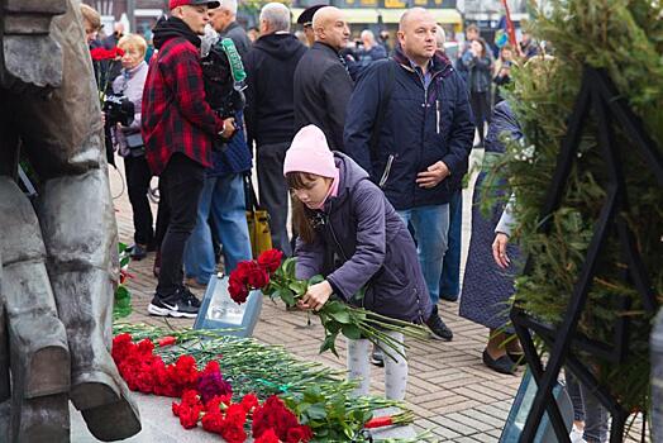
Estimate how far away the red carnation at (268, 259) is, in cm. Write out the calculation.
Edges: (281, 251), (265, 269)
Real span ≈ 8.8 cm
Span in pixels = √((281 − 265)² + (269 − 251)²) = 24 px
Focal length ≈ 1170 px
Distance = focal length × real span / span in pixels = 1170 × 8.8 / 24 = 429.0 cm
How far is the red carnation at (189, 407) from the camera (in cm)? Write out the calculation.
Edges: (187, 390), (187, 429)
Real span ≈ 13.0 cm
Span in pixels = 429 − 390 = 39 px
Distance = focal length × real span / span in pixels = 1170 × 13.0 / 39 = 390.0 cm
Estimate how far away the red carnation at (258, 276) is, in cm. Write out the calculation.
Edges: (255, 261), (255, 289)
Real span ≈ 10.1 cm
Span in pixels = 289 − 261 = 28 px
Distance = focal length × real span / span in pixels = 1170 × 10.1 / 28 = 422.0 cm
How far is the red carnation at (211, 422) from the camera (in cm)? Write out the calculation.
Edges: (218, 412), (218, 434)
Real span ≈ 7.2 cm
Span in pixels = 434 − 412 = 22 px
Distance = focal length × real span / span in pixels = 1170 × 7.2 / 22 = 382.9 cm
